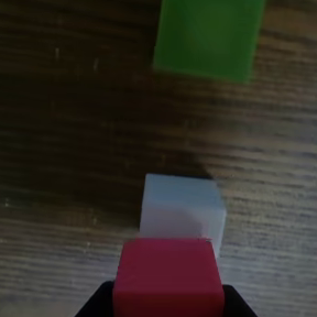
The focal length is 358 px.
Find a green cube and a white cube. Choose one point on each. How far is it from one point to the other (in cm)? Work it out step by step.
Green cube: pixel (212, 26), depth ~ 9.1 cm
White cube: pixel (184, 209), depth ~ 11.2 cm
Gap in the image plane ~ 4.9 cm
Depth gap = 11.2 - 9.1 = 2.1 cm
Total distance = sqrt(gap in the image plane**2 + depth gap**2) = sqrt(4.9**2 + 2.1**2) = 5.3 cm
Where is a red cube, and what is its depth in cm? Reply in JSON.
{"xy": [170, 293], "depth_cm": 7.9}
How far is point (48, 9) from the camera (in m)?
0.113
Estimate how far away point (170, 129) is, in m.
0.125
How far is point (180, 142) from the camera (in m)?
0.127
